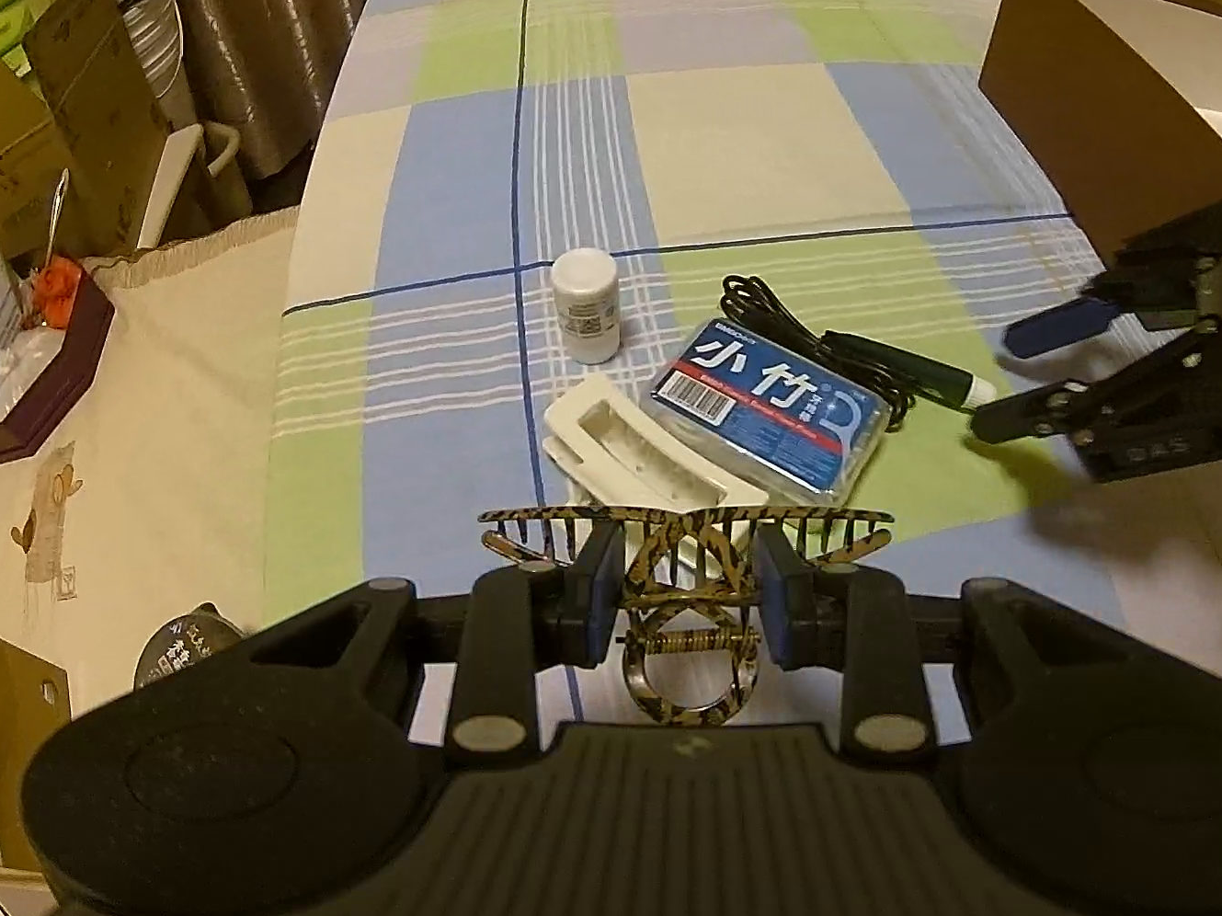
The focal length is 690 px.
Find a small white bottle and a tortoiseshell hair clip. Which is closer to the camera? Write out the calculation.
Small white bottle: at (585, 304), depth: about 26.6 cm
Tortoiseshell hair clip: at (687, 576), depth: about 14.2 cm
Compare the depths: 14.2 < 26.6
Answer: tortoiseshell hair clip
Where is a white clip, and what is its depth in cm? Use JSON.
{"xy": [645, 462], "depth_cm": 24.6}
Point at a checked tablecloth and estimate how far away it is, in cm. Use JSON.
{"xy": [724, 125], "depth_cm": 40.2}
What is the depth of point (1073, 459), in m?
0.274
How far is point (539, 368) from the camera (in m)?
0.295
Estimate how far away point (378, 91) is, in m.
0.418
